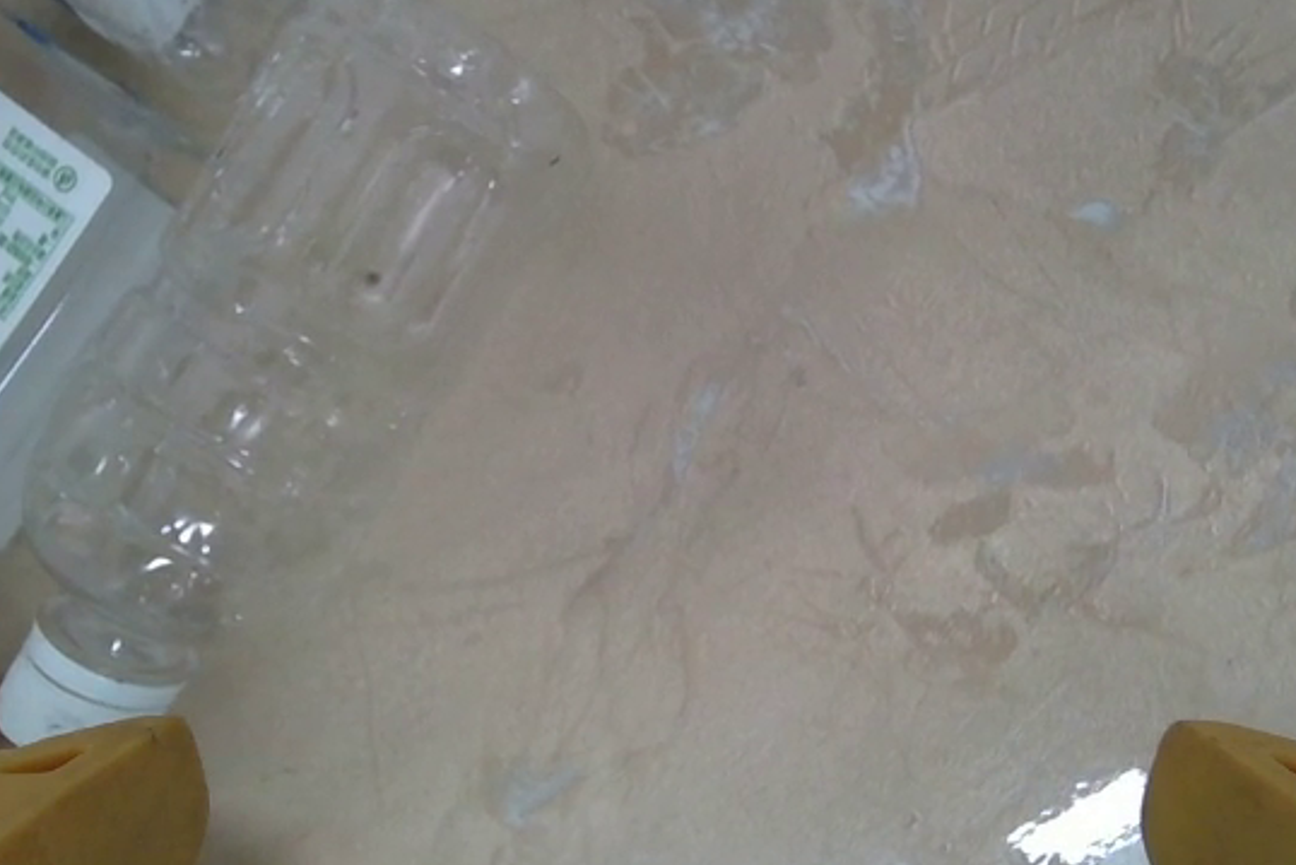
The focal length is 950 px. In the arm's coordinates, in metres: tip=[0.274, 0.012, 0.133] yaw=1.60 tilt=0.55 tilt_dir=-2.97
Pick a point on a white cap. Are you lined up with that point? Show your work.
White cap: at (49, 695)
Going straight down, the gripper lands at: (724, 616)
Gap right in the picture ≈ -0.127 m
Gap up in the picture ≈ -0.011 m
Picture right, in the arm's axes = (cos(yaw), sin(yaw)) = (cos(1.60), sin(1.60)) = (-0.029, 1.000)
Picture up, in the arm's axes = (-sin(yaw), cos(yaw)) = (-1.000, -0.029)
Move = gap right × picture right + gap up × picture up = -0.127 × (-0.029, 1.000) + (-0.011) × (-1.000, -0.029) = (0.015, -0.127) m
Goal = tip + move = (0.274, 0.012) + (0.015, -0.127) = (0.289, -0.115) m
Distance to move = √(0.015² + (-0.127)²) = 0.128 m
Lined up (within 0.02 m)? 0.128 ≥ 0.02, so no
